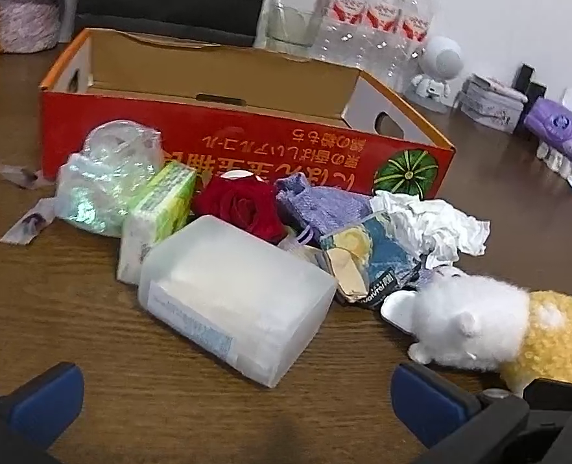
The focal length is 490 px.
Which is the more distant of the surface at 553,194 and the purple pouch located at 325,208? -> the surface at 553,194
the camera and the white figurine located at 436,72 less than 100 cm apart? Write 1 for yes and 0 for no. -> 1
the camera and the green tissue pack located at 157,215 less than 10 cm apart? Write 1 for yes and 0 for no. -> 0
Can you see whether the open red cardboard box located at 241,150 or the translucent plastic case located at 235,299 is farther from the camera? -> the open red cardboard box
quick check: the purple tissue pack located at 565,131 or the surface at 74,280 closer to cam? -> the surface at 74,280
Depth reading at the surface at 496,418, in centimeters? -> 8 cm
